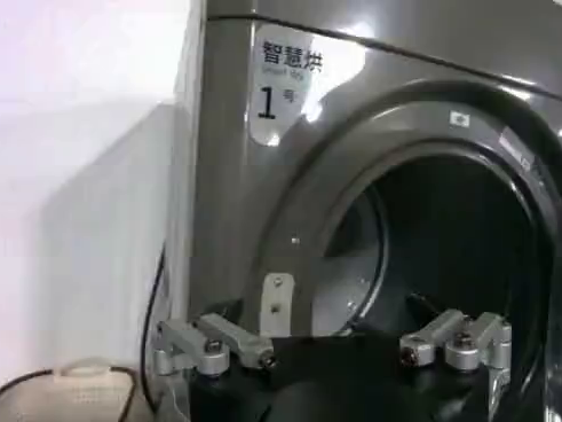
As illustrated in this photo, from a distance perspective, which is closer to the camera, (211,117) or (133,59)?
(211,117)

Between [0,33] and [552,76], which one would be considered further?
[0,33]

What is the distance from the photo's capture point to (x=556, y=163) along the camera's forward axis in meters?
0.530

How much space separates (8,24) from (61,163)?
35.4 cm

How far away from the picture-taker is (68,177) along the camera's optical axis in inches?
40.97

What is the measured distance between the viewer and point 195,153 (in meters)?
0.406

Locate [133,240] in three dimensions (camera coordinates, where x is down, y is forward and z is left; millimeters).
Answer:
(82, 1086, 409)

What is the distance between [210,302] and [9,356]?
34.83 inches

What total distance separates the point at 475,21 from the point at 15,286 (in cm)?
114.5

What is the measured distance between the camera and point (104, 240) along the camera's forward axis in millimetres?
1065

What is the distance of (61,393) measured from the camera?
94.6 cm

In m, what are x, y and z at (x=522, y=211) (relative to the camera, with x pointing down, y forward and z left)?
(0.001, 0.527, -0.355)

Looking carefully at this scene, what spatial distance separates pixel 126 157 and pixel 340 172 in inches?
32.85

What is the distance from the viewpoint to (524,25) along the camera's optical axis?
0.501 m

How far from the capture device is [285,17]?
0.394 metres

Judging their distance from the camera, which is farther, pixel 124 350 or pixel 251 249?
pixel 124 350

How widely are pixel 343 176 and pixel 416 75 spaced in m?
0.153

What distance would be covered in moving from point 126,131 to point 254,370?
41.98 inches

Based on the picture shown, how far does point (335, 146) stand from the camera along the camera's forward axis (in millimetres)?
414

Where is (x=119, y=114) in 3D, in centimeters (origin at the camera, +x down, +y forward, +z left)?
(-26.6, 107.7, 44.1)

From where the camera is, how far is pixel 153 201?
110.3 cm
